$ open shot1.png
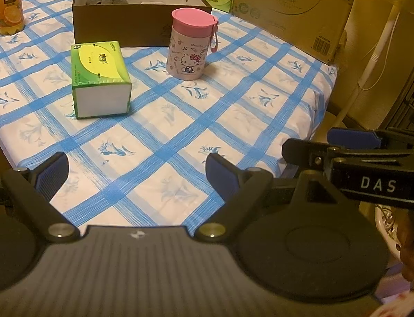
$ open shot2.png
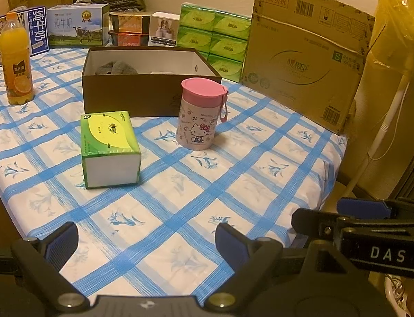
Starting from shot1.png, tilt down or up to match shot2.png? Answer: up
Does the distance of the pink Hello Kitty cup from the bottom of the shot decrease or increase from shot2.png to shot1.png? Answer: increase
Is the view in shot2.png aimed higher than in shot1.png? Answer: yes
